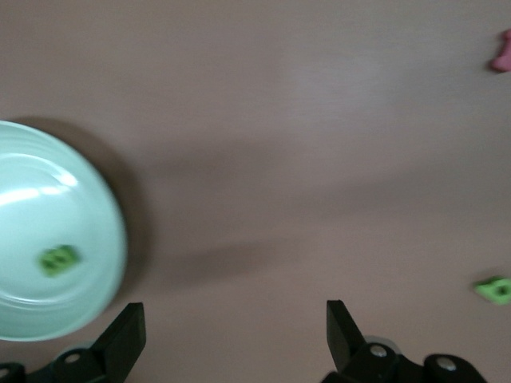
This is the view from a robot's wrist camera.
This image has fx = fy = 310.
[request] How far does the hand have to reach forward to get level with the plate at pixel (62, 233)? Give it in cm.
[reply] 12.3
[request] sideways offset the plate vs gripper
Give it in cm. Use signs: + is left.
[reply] 16.8
